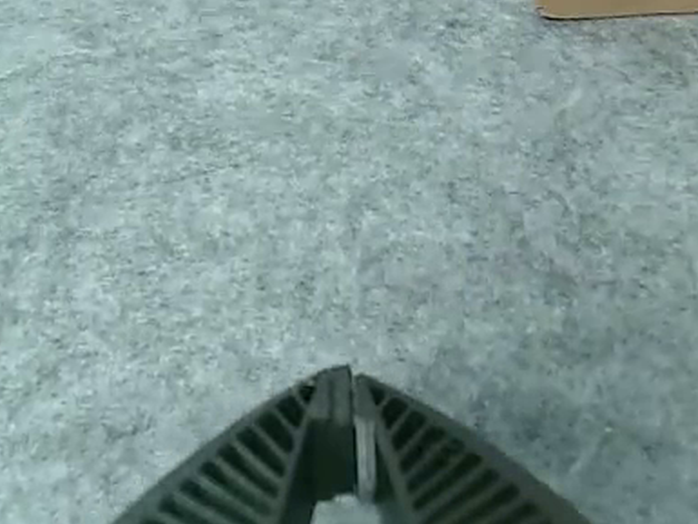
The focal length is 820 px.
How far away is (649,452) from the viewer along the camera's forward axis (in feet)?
0.595

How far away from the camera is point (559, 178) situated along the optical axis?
217 mm

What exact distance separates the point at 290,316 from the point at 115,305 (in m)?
0.042

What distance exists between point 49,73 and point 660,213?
17.1 cm

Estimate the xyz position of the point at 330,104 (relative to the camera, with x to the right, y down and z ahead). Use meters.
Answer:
(-0.005, -0.044, 0.229)

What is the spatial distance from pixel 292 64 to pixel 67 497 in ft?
0.422

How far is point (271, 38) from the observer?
24.0cm

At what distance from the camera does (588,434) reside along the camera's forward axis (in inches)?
7.22

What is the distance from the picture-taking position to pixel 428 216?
0.211m

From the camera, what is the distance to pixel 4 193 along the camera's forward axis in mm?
214

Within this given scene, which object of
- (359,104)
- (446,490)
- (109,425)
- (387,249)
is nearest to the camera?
(446,490)

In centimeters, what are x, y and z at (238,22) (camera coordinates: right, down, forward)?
(-3.2, -7.1, 24.3)

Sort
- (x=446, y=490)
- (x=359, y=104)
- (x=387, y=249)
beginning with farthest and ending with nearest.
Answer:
(x=359, y=104), (x=387, y=249), (x=446, y=490)

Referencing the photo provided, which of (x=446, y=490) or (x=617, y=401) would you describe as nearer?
(x=446, y=490)

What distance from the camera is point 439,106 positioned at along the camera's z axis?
22.9cm

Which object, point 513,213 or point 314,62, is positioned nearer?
point 513,213

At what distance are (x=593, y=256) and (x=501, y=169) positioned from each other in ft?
0.113

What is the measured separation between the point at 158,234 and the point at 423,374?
0.075 metres

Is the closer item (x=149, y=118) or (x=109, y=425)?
(x=109, y=425)

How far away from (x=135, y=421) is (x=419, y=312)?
0.228 feet

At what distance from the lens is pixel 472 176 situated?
217 millimetres

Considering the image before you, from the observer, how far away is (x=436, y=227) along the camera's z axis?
0.209 m

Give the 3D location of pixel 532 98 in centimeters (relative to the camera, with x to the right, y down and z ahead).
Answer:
(5.2, -4.7, 23.1)
